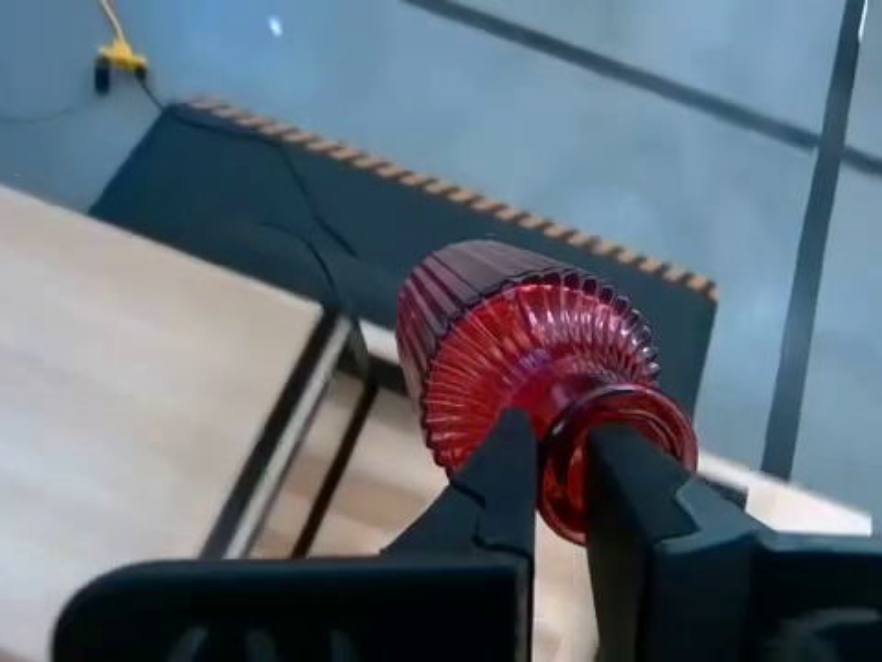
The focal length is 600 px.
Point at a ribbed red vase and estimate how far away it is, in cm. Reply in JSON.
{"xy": [519, 333], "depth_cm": 12.8}
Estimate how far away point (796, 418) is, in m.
1.435
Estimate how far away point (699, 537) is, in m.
0.061
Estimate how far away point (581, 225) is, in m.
1.541
